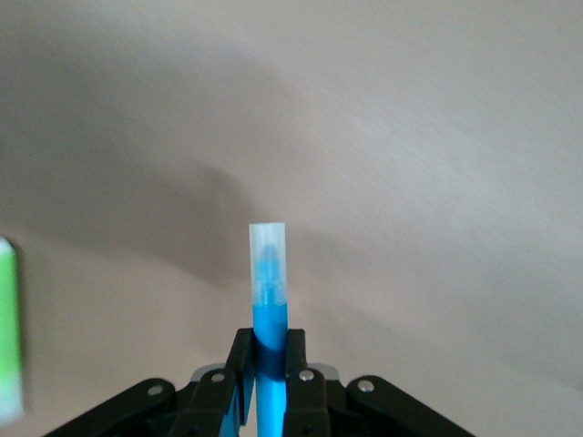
I want to know how far the blue marker near (x=270, y=319) is from the camera. Estimated at 144 mm.
Please estimate how far the point at (x=541, y=353) lies from the blue marker near (x=270, y=319). Around 211 mm.
So how far is the point at (x=536, y=49) from the point at (x=507, y=74)? Somewhere around 18 mm.
Which is closer: the point at (x=541, y=353), the point at (x=536, y=49)? Should be the point at (x=536, y=49).
How far would I have to move to get from the point at (x=503, y=129) to the point at (x=125, y=66) in a straight line? Somewhere around 214 mm.
Give me the range from the camera to the point at (x=566, y=382). Estimated at 247 mm.
